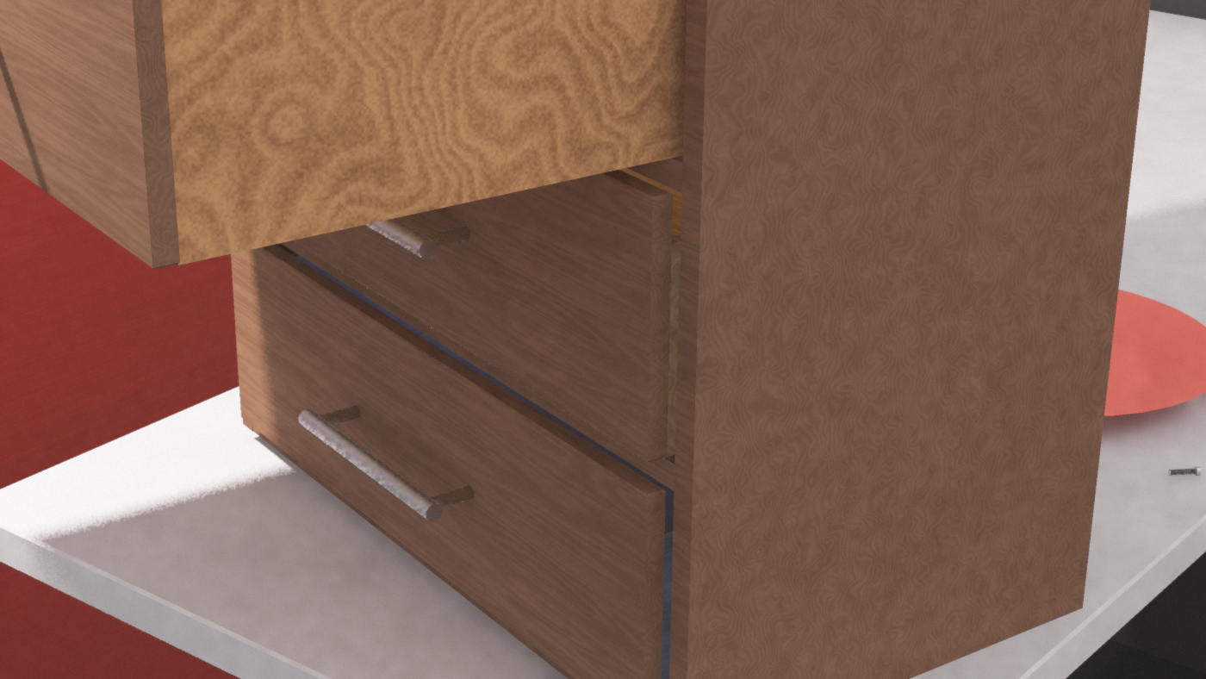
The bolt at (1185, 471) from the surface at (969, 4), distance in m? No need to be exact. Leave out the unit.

0.5

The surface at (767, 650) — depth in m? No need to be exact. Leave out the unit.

1.1

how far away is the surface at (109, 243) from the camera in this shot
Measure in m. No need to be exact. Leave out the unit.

1.9

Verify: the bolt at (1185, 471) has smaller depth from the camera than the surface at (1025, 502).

no

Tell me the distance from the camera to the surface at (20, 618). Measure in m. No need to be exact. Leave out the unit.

1.9

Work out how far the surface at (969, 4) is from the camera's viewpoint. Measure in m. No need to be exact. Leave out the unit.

1.1

